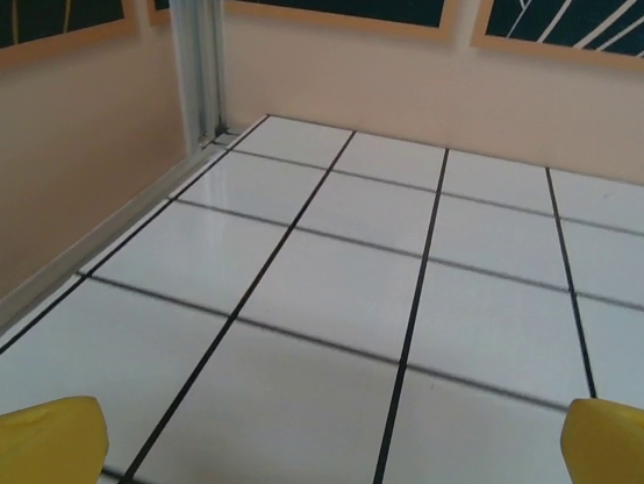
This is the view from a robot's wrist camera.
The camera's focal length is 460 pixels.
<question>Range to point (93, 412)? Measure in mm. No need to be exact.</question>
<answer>90</answer>
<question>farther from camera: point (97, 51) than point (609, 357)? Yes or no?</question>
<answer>yes</answer>
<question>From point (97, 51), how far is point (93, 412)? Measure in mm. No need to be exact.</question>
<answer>360</answer>
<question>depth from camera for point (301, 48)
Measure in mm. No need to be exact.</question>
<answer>473</answer>
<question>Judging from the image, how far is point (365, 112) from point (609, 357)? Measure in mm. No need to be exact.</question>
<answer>329</answer>
